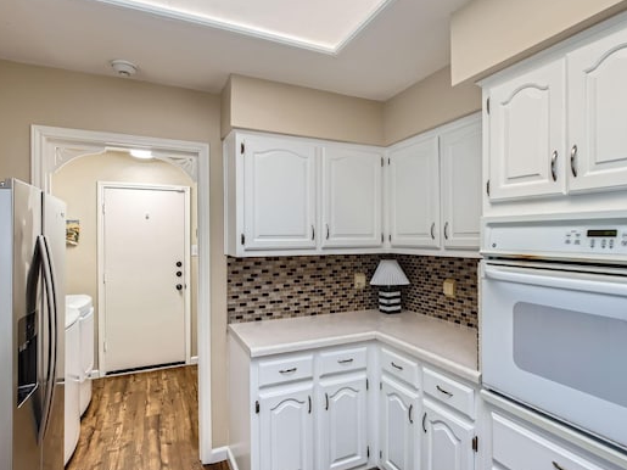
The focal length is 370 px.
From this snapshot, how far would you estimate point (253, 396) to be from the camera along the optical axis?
76.3 inches

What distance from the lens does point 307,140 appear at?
2375 millimetres

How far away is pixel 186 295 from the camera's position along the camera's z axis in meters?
4.21

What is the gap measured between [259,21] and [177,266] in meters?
3.10

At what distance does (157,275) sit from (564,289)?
3.89 m

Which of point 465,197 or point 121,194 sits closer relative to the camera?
point 465,197

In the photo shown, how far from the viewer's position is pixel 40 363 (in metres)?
1.43

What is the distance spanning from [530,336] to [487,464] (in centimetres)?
60

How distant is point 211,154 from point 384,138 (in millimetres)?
1218

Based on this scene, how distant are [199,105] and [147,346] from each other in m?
2.86

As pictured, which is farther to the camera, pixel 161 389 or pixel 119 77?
pixel 161 389

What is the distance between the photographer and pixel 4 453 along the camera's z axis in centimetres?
116

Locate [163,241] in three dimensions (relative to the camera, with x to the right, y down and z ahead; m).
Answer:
(-1.68, 0.07, 4.14)

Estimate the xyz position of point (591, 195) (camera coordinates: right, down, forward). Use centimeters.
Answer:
(88, -13, 115)

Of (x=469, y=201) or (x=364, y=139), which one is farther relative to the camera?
(x=364, y=139)

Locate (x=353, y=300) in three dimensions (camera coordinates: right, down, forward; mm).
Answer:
(315, 506, 2850)

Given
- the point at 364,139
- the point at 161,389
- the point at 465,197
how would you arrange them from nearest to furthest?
1. the point at 465,197
2. the point at 364,139
3. the point at 161,389

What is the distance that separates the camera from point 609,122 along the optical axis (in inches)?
42.5

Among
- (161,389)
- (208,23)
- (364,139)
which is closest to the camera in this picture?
(208,23)

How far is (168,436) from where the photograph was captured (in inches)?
109

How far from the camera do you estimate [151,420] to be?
2999 mm

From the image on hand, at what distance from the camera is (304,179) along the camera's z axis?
7.74 feet

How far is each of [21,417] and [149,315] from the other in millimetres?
2968
